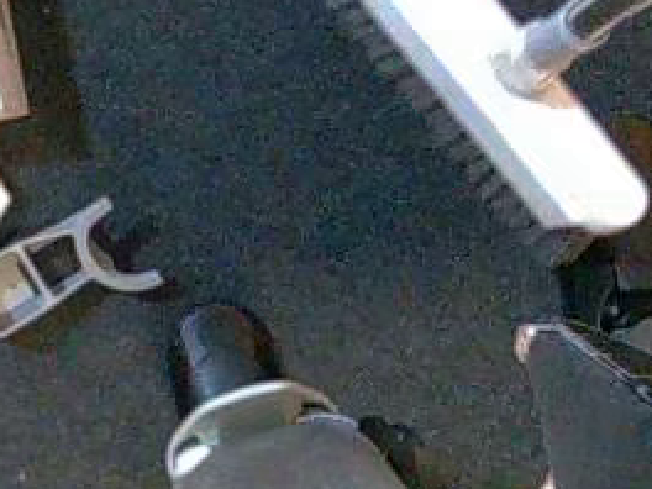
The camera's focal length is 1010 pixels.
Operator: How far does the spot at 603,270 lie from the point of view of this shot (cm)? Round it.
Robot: 63
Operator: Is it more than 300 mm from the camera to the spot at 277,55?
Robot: Yes
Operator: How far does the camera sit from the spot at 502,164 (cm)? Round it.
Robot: 57
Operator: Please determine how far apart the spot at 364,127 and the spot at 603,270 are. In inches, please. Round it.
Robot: 7
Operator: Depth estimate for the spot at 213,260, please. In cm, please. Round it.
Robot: 64
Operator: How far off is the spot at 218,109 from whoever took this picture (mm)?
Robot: 627
